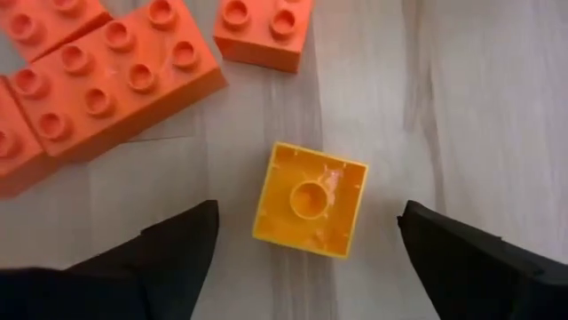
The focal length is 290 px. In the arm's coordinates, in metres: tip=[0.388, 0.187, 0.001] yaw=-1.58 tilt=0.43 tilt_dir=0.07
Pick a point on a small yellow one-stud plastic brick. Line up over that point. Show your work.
Small yellow one-stud plastic brick: at (310, 200)
Going straight down, the gripper lands at: (312, 210)
Error right in the picture ≈ -0.002 m
Error up in the picture ≈ 0.004 m
Picture right, in the arm's axes = (cos(yaw), sin(yaw)) = (cos(-1.58), sin(-1.58)) = (-0.009, -1.000)
Picture up, in the arm's axes = (-sin(yaw), cos(yaw)) = (1.000, -0.009)
Move = error right × picture right + error up × picture up = -0.002 × (-0.009, -1.000) + 0.004 × (1.000, -0.009) = (0.004, 0.002) m
New position = tip + move = (0.388, 0.187) + (0.004, 0.002) = (0.392, 0.189) m
Length of the move = √(0.004² + 0.002²) = 0.004 m
Lined up to begin with (within 0.02 m)? 0.004 < 0.02, so yes
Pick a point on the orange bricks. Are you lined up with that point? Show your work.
Orange bricks: at (116, 75)
Going straight down, the gripper lands at: (312, 210)
Error right in the picture ≈ -0.065 m
Error up in the picture ≈ 0.045 m
Picture right, in the arm's axes = (cos(yaw), sin(yaw)) = (cos(-1.58), sin(-1.58)) = (-0.009, -1.000)
Picture up, in the arm's axes = (-sin(yaw), cos(yaw)) = (1.000, -0.009)
Move = error right × picture right + error up × picture up = -0.065 × (-0.009, -1.000) + 0.045 × (1.000, -0.009) = (0.046, 0.065) m
New position = tip + move = (0.388, 0.187) + (0.046, 0.065) = (0.434, 0.252) m
Length of the move = √(0.046² + 0.065²) = 0.080 m
Lined up (within 0.02 m)? 0.080 ≥ 0.02, so no
